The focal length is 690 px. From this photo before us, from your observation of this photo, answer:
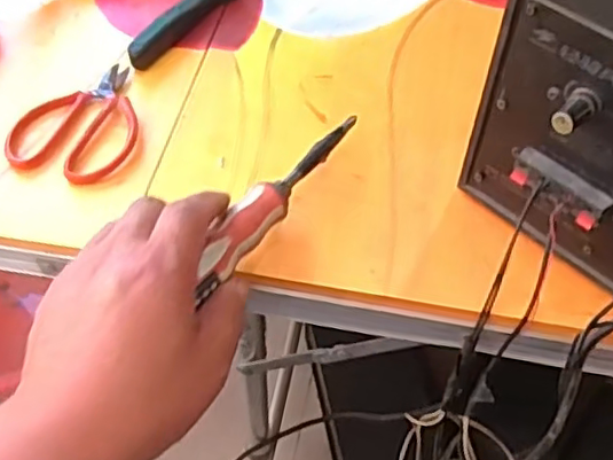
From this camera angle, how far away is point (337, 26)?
0.51 m

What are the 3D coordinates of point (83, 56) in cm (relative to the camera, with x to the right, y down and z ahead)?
(-16.0, -12.4, 49.5)

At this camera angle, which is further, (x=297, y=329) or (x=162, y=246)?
(x=297, y=329)

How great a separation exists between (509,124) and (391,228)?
8.7 cm

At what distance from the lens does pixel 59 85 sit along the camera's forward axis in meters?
0.48

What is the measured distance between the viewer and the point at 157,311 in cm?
28.6

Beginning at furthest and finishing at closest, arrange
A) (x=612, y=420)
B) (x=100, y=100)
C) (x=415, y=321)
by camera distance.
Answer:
(x=612, y=420)
(x=100, y=100)
(x=415, y=321)

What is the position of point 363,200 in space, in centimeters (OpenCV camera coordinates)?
(3.4, -1.8, 41.7)

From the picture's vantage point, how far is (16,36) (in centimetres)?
51.1

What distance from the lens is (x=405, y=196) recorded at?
41.8cm

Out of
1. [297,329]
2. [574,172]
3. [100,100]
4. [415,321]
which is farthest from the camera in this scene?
[297,329]

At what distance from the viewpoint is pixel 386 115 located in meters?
0.46

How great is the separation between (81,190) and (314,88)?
0.547 feet

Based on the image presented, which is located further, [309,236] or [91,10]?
[91,10]

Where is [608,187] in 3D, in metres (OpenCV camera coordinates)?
(0.141, -0.020, 0.335)

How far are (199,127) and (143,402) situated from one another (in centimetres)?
22.0

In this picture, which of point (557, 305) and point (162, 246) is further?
point (557, 305)

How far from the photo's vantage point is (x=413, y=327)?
1.311ft

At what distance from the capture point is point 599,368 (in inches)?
15.61

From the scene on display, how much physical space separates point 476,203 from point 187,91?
0.20m

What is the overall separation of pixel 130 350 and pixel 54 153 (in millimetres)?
207

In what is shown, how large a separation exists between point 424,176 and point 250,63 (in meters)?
0.15

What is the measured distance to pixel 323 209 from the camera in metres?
0.41
